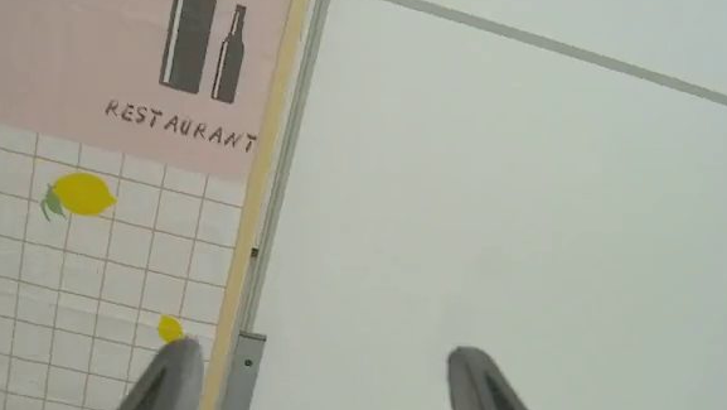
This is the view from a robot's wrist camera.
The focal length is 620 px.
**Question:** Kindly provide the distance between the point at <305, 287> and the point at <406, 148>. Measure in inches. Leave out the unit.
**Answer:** 10.1

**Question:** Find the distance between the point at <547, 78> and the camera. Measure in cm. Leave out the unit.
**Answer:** 95.2

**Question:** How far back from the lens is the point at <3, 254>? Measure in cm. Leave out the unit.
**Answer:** 71.3

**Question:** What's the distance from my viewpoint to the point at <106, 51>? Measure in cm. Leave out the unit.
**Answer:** 70.6

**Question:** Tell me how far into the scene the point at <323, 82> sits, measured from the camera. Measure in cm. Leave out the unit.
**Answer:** 91.3

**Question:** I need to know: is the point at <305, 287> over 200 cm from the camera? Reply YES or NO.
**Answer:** NO

